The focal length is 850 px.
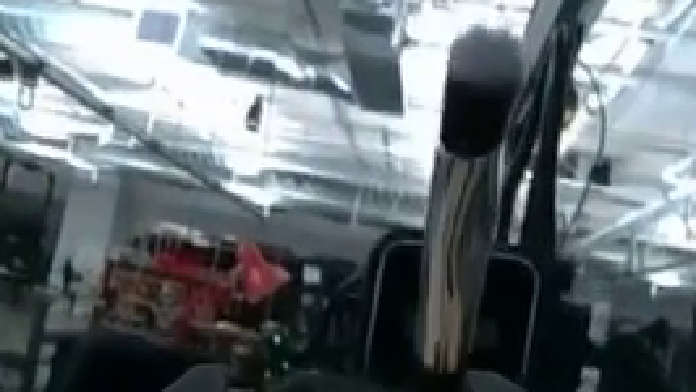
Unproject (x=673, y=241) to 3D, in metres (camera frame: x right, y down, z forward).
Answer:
(1.885, 0.275, 5.072)

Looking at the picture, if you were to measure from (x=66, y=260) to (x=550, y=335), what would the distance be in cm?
530.3

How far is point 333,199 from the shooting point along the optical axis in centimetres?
518.9

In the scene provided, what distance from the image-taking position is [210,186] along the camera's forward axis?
5259mm

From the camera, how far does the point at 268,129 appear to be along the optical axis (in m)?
5.184

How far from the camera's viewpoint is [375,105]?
4948 millimetres

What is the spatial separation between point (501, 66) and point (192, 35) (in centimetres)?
498.9

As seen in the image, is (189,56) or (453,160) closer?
(453,160)

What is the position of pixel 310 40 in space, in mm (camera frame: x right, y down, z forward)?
(-229, -887, 4954)

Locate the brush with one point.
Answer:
(448,260)

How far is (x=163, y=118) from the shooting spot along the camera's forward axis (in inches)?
205.54

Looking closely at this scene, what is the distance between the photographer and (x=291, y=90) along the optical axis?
5.126 m

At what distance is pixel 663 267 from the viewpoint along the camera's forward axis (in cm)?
507.6

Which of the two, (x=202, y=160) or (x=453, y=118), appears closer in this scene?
(x=453, y=118)

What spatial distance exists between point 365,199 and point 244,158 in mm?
779

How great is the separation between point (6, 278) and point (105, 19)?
5.527 ft

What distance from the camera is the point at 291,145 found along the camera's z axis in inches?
204.20
